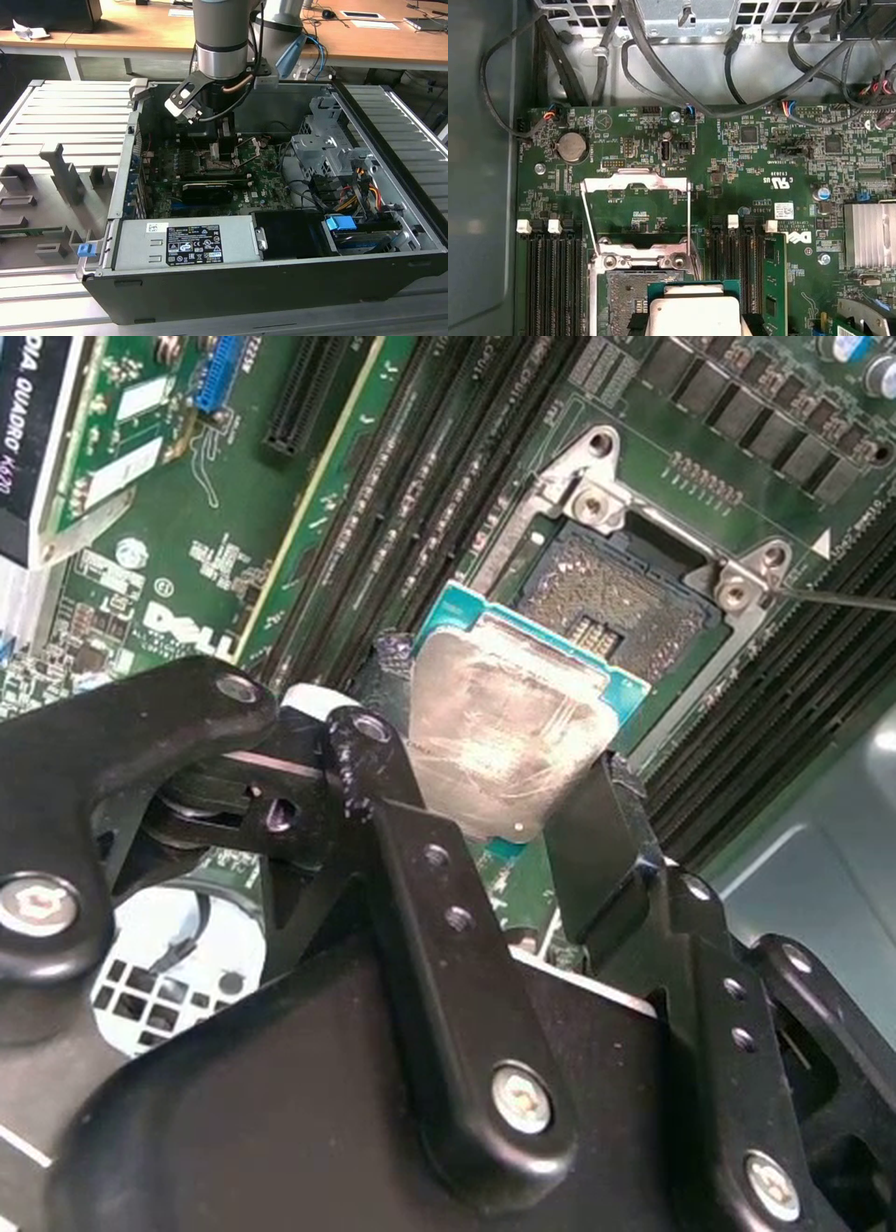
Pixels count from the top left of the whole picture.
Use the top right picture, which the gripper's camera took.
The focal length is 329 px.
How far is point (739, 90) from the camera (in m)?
0.242
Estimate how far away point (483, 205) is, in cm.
19.4
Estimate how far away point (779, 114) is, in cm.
22.8
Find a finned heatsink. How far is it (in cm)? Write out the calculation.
Pixel: (880, 234)
Endpoints: (882, 204), (884, 267)
Size in pixels = sqrt((884 - 882)^2 + (267 - 204)^2) = 63 px
Actual size: about 4.1 cm
Depth = focal length * actual size / size in pixels = 329 * 4.1 / 63 = 21.4 cm
